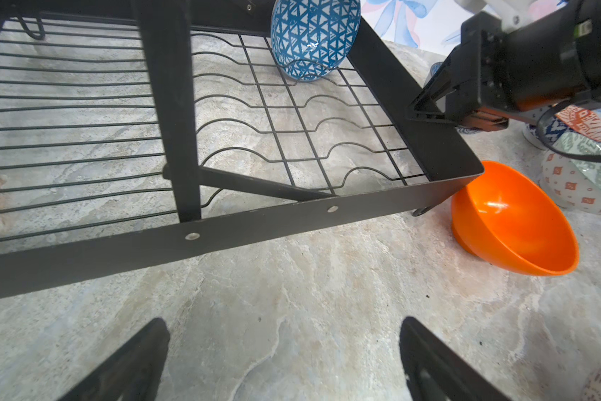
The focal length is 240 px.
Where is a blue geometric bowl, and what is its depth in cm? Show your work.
Location: (316, 11)
Edges: (271, 27), (358, 27)
Apparent size = 358 - 271 = 87 px
Actual size ~ 11.2 cm
Depth = focal length * actual size / apparent size = 240 * 11.2 / 87 = 30.9 cm
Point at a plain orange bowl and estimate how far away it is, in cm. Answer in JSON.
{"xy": [511, 226], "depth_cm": 26.7}
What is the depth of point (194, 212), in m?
0.138
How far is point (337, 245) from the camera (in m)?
0.227
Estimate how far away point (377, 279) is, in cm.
21.9
